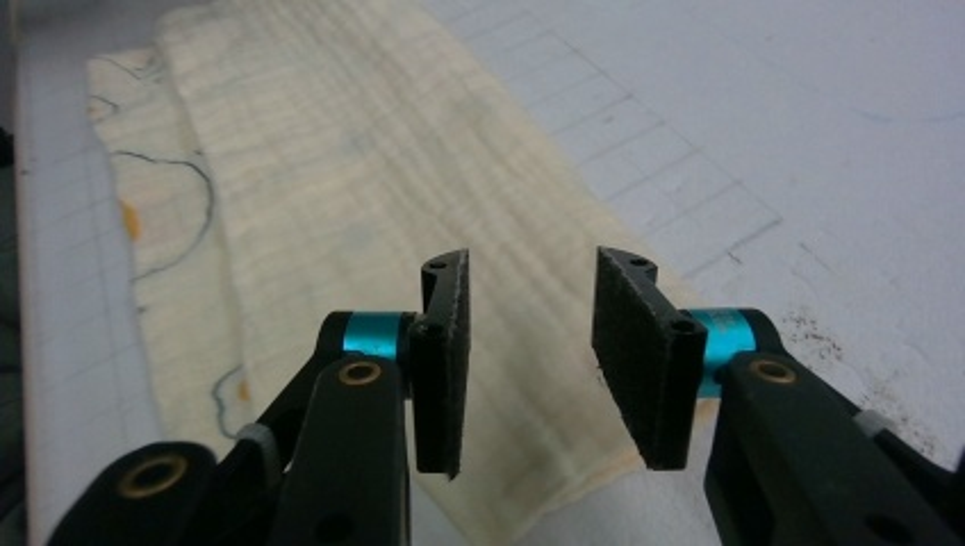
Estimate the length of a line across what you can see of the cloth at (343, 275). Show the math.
Real size ≈ 16.7 cm
Endpoints: (142, 321), (610, 215)
Size in pixels = √((610 − 142)² + (321 − 215)²) = 480 px
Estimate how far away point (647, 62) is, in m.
0.21
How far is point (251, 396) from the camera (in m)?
0.15
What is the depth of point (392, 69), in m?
0.23
